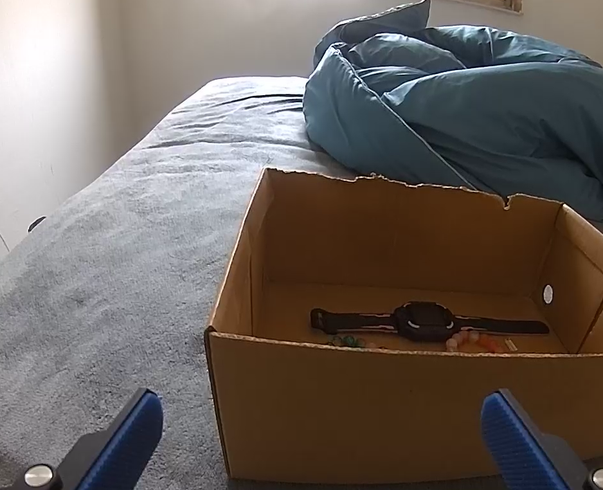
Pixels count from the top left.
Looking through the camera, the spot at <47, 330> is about 29 centimetres away.
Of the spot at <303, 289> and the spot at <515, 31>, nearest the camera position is the spot at <303, 289>.
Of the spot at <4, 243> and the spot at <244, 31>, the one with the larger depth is the spot at <244, 31>.
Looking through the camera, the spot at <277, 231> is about 35 centimetres away.
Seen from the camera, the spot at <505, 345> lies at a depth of 31 centimetres.
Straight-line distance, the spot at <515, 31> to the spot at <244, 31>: 140 centimetres.
